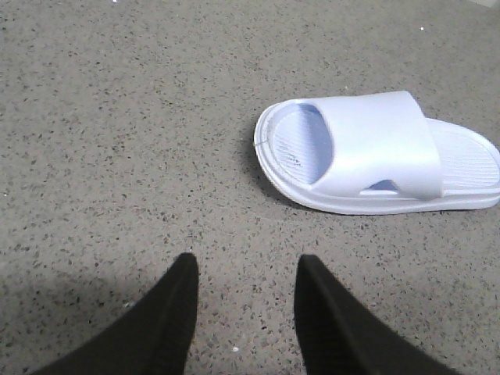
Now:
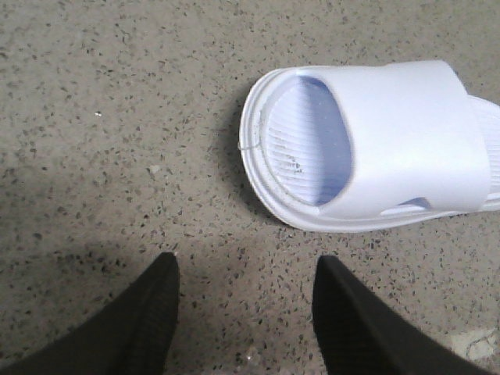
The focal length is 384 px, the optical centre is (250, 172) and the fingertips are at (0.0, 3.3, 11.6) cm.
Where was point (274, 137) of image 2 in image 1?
[279, 141]
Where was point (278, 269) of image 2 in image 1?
[285, 234]
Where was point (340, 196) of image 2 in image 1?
[324, 176]
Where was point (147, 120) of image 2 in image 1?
[193, 133]
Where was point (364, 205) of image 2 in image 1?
[343, 183]
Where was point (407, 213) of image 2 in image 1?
[383, 196]
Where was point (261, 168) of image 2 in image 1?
[268, 155]
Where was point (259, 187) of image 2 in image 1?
[267, 169]
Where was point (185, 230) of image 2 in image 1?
[217, 201]
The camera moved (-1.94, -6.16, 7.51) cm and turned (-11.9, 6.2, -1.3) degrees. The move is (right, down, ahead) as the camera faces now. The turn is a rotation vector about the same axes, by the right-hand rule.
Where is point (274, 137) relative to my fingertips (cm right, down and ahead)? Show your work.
Same point in image 1: (279, 141)
Lens distortion: small
Without the rotation = (279, 141) rotated by (11.9, -6.2, 1.3) degrees = (239, 58)
Shift in y = 58 - 137 = -79 px
Pixels from centre = 58 - 172 = -114 px
Depth = (focal length * move down - pixels from centre * move ahead) / shift = (384 * (-6.16) - (-114) * 7.51) / (-79) = (-2365.44 - (-856.14)) / (-79) = -1509.3 / (-79) = 19.1 cm
Right of the camera = (x - centre x) * depth / focal length = (274 - 250) * 19.1 / 384 = 1.2 cm
Down from the camera = (y - centre y) * depth / focal length = (137 - 172) * 19.1 / 384 = -1.7 cm
Offset = (right, down, depth) - fingertips = (1.2, -1.7, 19.1) - (0.0, 3.3, 11.6) = (1.2, -5.0, 7.5) cm
Between the fingers? no
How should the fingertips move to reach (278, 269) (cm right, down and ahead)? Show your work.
Same point in image 1: (285, 234)
Lens distortion: small
Without the rotation = (285, 234) rotated by (11.9, -6.2, 1.3) degrees = (243, 154)
Shift in y = 154 - 269 = -115 px
Pixels from centre = 154 - 172 = -18 px
Depth = (focal length * move down - pixels from centre * move ahead) / shift = (384 * (-6.16) - (-18) * 7.51) / (-115) = (-2365.44 - (-135.18)) / (-115) = -2230.26 / (-115) = 19.4 cm
Right of the camera = (x - centre x) * depth / focal length = (278 - 250) * 19.4 / 384 = 1.4 cm
Down from the camera = (y - centre y) * depth / focal length = (269 - 172) * 19.4 / 384 = 4.9 cm
Offset = (right, down, depth) - fingertips = (1.4, 4.9, 19.4) - (0.0, 3.3, 11.6) = (1.4, 1.6, 7.8) cm
Between the fingers? no
